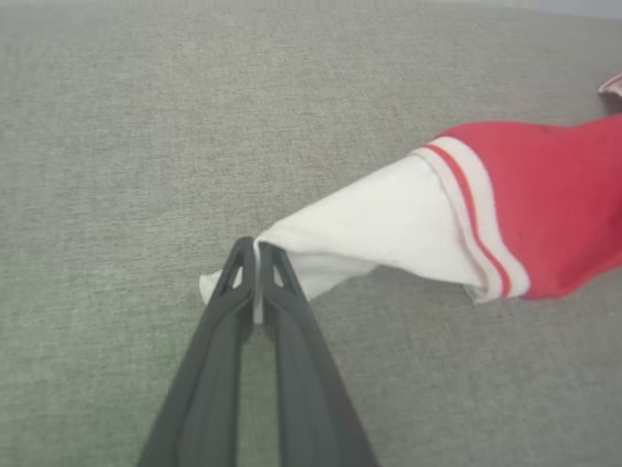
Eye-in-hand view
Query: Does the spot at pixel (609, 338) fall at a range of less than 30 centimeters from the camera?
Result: yes
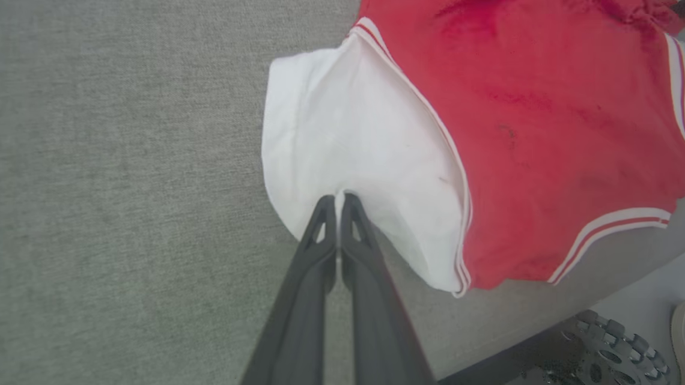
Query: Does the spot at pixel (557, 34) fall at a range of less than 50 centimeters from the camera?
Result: yes
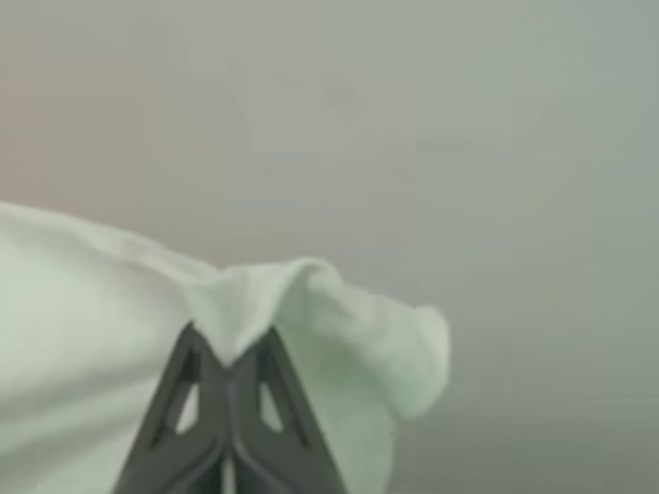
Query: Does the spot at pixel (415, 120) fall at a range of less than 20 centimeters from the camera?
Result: no
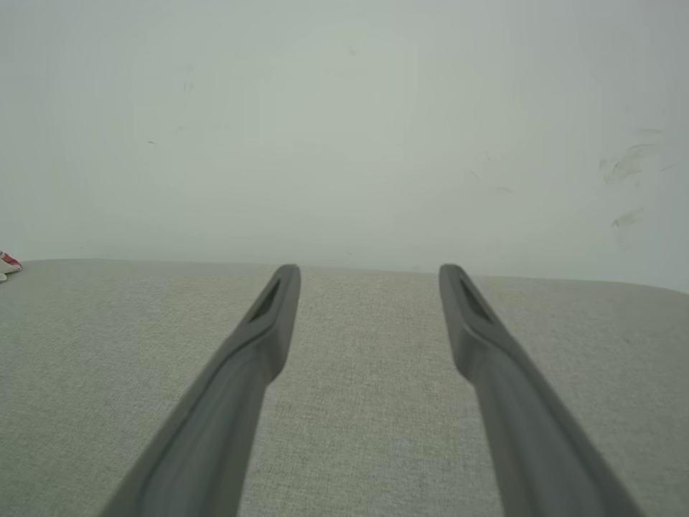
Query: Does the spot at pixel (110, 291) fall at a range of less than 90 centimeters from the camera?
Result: yes
